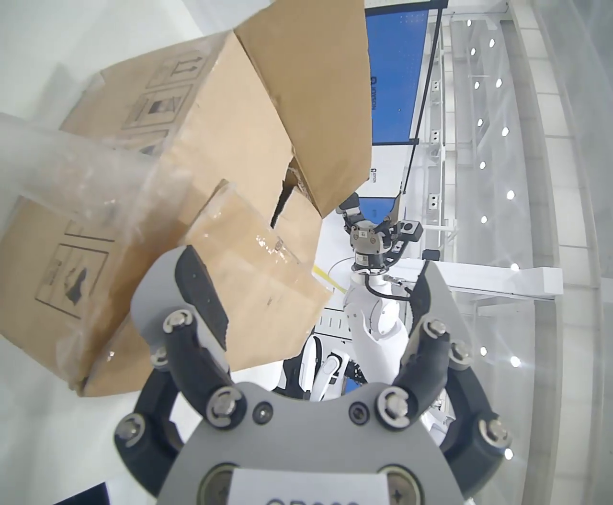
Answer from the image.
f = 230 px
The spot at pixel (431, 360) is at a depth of 0.2 ft.
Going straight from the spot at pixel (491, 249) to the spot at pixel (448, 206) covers 5.0 ft.
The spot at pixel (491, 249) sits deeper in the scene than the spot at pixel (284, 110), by 17.6 ft.
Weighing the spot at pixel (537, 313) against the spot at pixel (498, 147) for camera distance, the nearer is the spot at pixel (537, 313).
